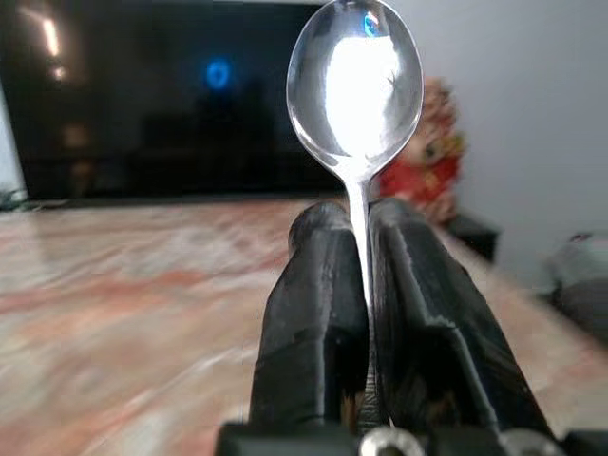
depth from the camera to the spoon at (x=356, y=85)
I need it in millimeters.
112 mm
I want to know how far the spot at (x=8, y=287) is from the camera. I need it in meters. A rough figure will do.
0.47 m
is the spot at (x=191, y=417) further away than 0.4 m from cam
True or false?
False
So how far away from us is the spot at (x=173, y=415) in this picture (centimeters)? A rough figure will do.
28 cm
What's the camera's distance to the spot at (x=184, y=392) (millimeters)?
302 mm
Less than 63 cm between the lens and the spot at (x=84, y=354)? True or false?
True
